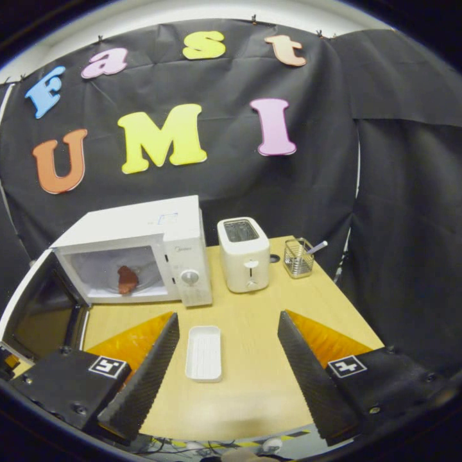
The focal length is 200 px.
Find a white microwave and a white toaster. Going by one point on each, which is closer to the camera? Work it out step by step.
White microwave: at (168, 234), depth ≈ 42.4 cm
White toaster: at (244, 253), depth ≈ 50.4 cm
Depths: 42.4 < 50.4
Answer: white microwave
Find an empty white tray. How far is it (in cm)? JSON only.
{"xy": [204, 353], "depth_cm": 37.4}
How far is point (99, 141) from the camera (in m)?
0.65
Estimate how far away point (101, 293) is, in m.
0.52
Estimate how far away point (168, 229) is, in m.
0.44
